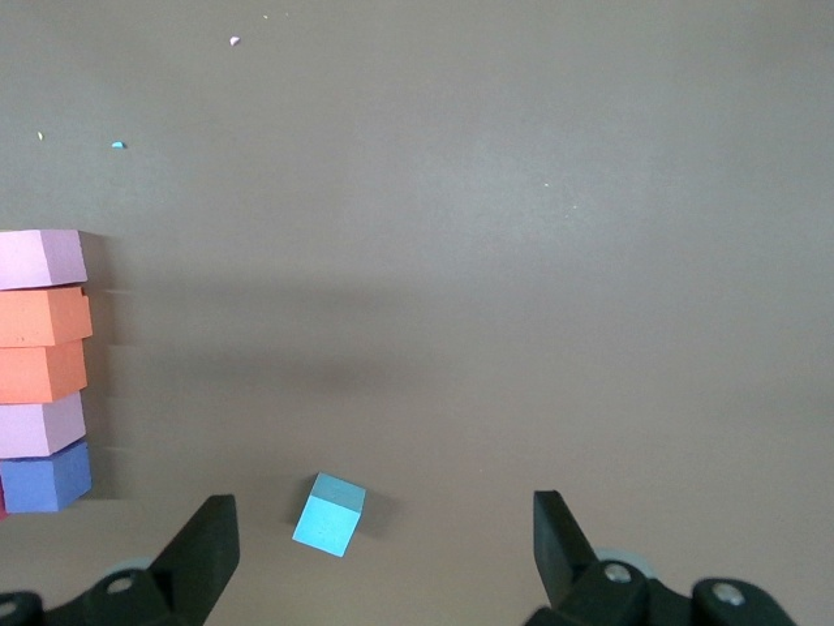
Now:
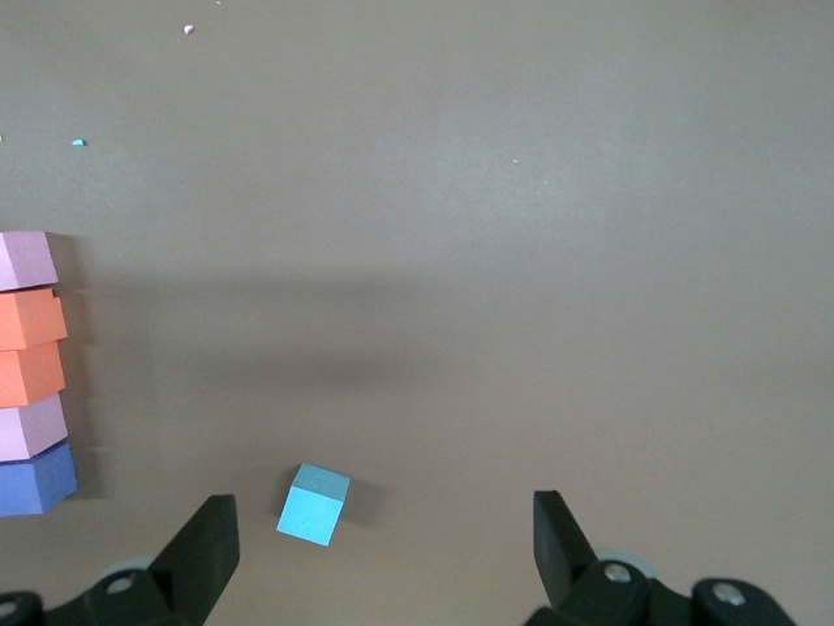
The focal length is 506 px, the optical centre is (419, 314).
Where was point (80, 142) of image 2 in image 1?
[119, 145]
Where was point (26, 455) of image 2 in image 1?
[46, 452]
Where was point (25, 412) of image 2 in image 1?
[48, 409]
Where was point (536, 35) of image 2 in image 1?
[572, 64]
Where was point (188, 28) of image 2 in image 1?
[234, 39]
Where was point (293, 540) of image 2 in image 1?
[309, 550]
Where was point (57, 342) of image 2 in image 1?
[83, 340]
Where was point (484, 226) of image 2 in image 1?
[512, 246]
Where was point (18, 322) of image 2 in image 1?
[49, 319]
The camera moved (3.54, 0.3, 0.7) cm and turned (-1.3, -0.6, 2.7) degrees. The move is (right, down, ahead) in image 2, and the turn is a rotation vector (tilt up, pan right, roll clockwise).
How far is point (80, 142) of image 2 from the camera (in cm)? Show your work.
Same point in image 1: (119, 145)
Lens distortion: small
Corrected for the turn = (119, 145) rotated by (1.3, 0.6, -2.7) degrees = (116, 148)
Parallax in x = 116 - 80 = 36 px
Pixels from centre = 116 - 419 = -303 px
Depth = (focal length * move right - pixels from centre * move ahead) / parallax = (506 * 3.54 - (-303) * 0.7) / 36 = (1791.24 - (-212.1)) / 36 = 2003.34 / 36 = 55.6 cm
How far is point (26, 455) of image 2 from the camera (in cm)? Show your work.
Same point in image 1: (46, 452)
Lens distortion: small
Corrected for the turn = (46, 452) rotated by (1.3, 0.6, -2.7) degrees = (63, 456)
Parallax in x = 63 - 26 = 37 px
Pixels from centre = 63 - 419 = -356 px
Depth = (focal length * move right - pixels from centre * move ahead) / parallax = (506 * 3.54 - (-356) * 0.7) / 37 = (1791.24 - (-249.2)) / 37 = 2040.44 / 37 = 55.1 cm
